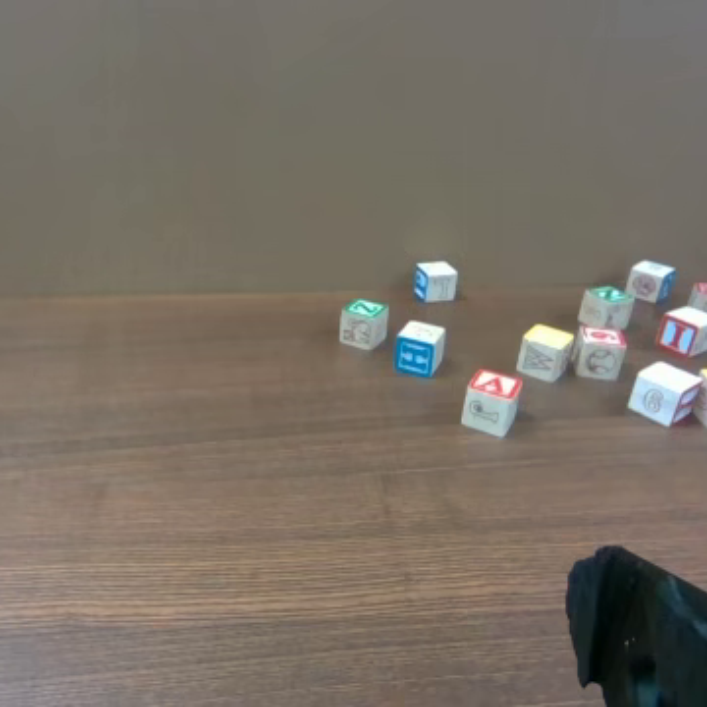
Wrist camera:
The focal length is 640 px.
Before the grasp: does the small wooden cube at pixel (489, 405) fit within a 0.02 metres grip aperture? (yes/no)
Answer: no
